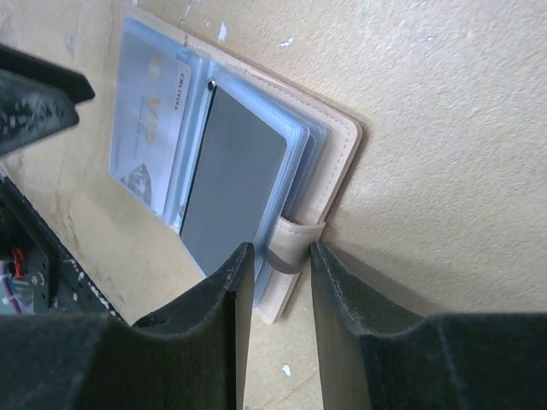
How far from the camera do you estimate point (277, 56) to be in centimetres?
15.0

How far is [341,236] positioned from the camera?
0.148 meters

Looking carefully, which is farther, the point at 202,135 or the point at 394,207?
the point at 202,135

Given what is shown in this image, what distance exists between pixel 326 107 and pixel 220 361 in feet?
0.322

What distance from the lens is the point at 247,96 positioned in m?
0.149

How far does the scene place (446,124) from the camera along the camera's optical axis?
0.114 metres

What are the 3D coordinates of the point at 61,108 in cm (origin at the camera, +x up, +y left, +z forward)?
(3.5, 7.7, 13.7)

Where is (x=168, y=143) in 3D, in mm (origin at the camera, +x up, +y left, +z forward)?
(32, 54, 193)

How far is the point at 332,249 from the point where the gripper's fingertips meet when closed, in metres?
0.021

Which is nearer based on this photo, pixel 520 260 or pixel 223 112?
pixel 520 260

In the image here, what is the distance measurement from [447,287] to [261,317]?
89 millimetres

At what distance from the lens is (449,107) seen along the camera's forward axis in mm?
113

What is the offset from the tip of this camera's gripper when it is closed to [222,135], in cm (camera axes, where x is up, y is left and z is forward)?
(4.8, 2.5, 1.5)

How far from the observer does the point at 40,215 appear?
367 mm

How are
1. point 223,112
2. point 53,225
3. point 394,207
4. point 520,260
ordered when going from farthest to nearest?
point 53,225 → point 223,112 → point 394,207 → point 520,260

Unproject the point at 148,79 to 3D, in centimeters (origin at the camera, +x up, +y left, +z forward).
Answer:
(6.5, 6.5, 19.7)

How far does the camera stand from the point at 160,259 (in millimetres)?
241

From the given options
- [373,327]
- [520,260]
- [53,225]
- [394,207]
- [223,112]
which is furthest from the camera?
[53,225]

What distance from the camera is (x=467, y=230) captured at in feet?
0.383

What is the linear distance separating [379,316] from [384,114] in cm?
7.7

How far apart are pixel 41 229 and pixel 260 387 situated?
0.280 m

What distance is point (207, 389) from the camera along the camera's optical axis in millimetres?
62

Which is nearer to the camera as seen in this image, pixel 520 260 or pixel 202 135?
pixel 520 260

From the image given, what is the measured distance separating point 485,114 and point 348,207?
5.6 centimetres

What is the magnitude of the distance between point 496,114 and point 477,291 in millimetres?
56

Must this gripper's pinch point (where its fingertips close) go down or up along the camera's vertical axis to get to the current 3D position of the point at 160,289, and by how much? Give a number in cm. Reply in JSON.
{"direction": "down", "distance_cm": 3.9}

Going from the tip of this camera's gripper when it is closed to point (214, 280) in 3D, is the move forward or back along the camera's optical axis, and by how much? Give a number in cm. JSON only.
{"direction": "back", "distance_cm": 4.7}
